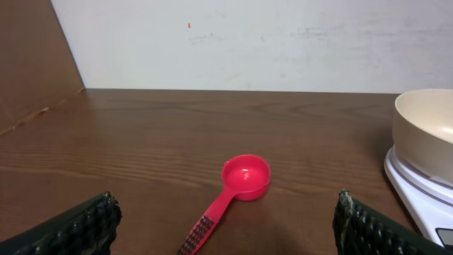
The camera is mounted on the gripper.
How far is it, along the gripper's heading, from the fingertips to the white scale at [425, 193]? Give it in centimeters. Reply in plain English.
The white scale is 13.6 cm ahead.
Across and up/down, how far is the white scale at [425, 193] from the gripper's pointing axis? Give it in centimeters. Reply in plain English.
It's 23.3 cm right and 11.5 cm down.
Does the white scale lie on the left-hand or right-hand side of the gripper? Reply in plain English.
Hmm, right.
